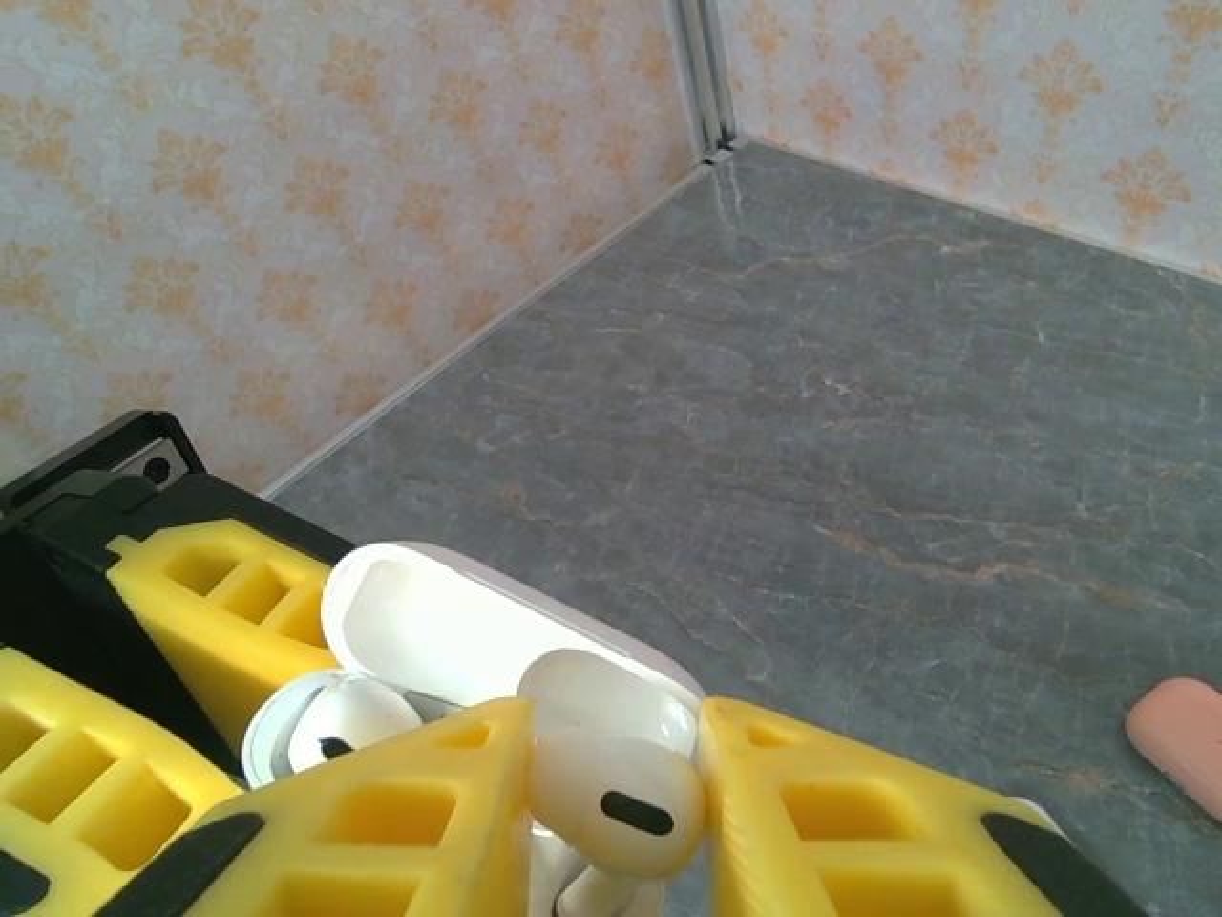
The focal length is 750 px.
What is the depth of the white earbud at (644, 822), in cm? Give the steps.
True span ≈ 1.8 cm
Endpoints: (541, 822), (703, 822)
Span in pixels = 703 - 541 = 162 px
Depth = focal length * true span / span in pixels = 750 * 1.8 / 162 = 8.3 cm
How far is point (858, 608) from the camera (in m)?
0.423
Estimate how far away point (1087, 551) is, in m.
0.407
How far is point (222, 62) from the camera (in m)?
0.528
